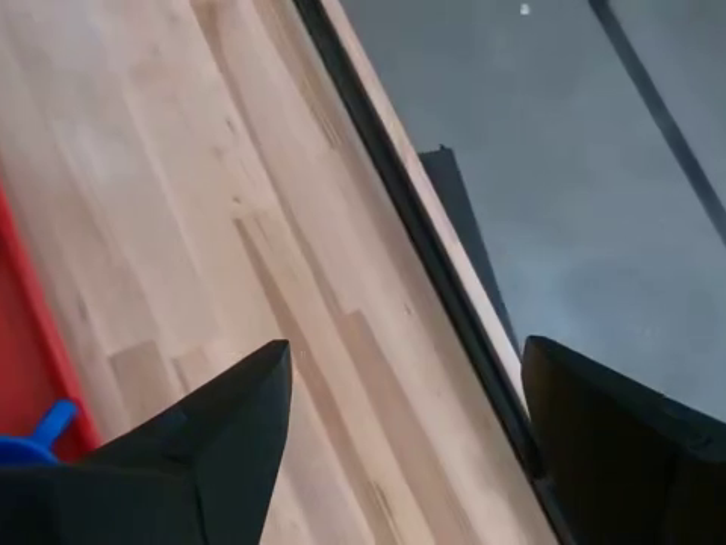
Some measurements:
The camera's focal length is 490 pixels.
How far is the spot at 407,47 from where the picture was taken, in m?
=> around 1.514 metres
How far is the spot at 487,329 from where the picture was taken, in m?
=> around 0.442 metres
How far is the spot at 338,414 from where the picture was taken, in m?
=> around 0.412 metres
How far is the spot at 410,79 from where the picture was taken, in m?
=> around 1.491 metres
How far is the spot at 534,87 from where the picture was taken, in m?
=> around 1.571 metres
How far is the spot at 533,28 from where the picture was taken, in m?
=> around 1.620 metres
